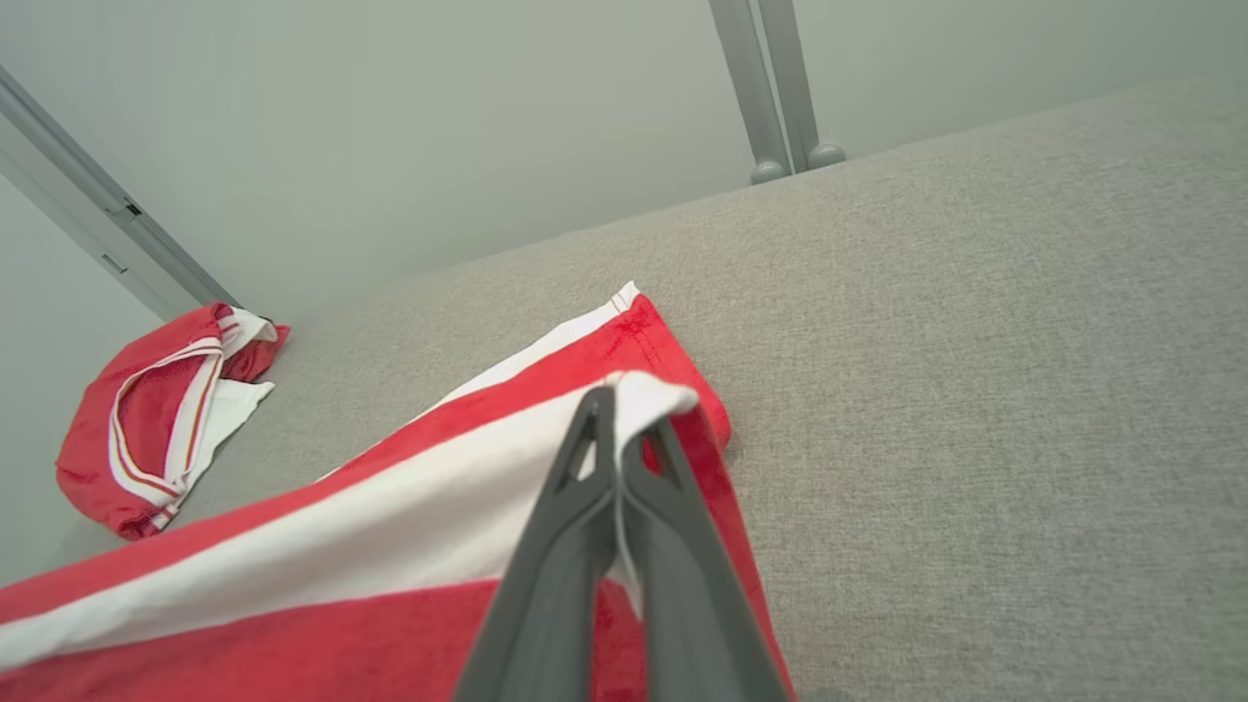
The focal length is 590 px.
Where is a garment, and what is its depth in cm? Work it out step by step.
Position in the image: (169, 399)
Edges: (83, 513), (240, 308)
Size in the image = √((240 − 83)² + (513 − 308)²) = 258 px
Physical size ≈ 19.9 cm
Distance from the camera = focal length × physical size / size in the image = 590 × 19.9 / 258 = 45.5 cm
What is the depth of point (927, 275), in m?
0.278
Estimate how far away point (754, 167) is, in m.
0.702
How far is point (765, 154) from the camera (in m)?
0.692
